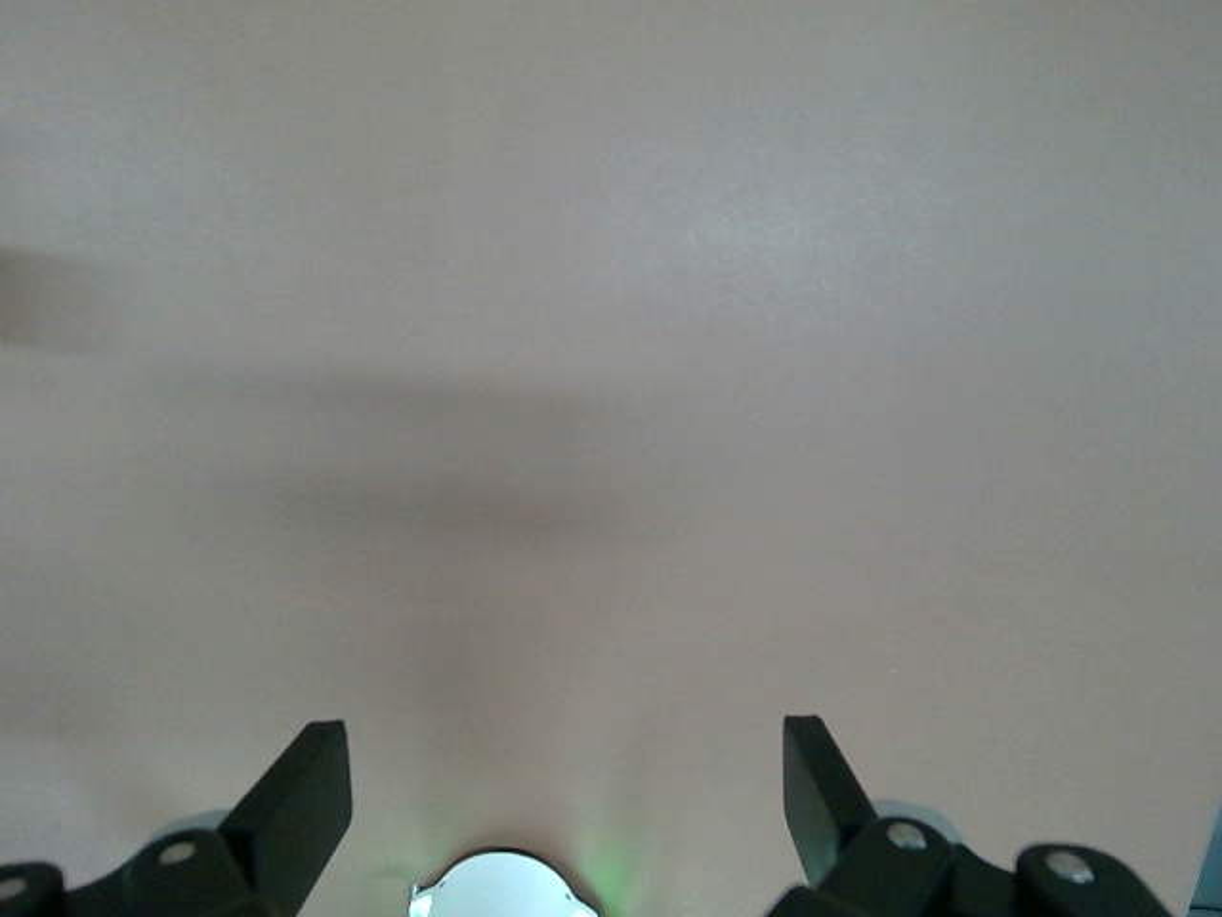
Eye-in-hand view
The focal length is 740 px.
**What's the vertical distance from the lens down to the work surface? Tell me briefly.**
It's 61.8 centimetres up.

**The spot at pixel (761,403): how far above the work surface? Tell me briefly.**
It's 0.0 centimetres up.

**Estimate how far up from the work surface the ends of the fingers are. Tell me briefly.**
The tips are 47.3 centimetres up.

